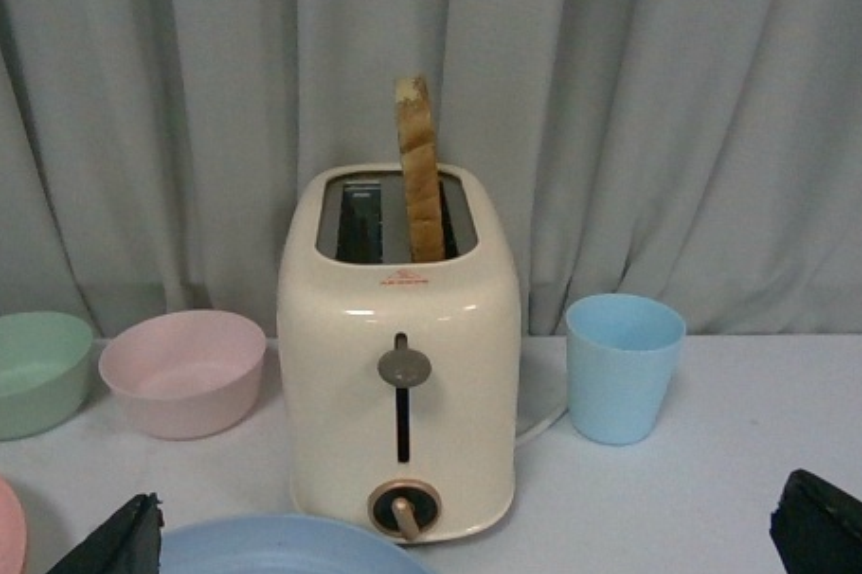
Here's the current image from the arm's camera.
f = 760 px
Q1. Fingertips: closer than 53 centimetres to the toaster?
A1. Yes.

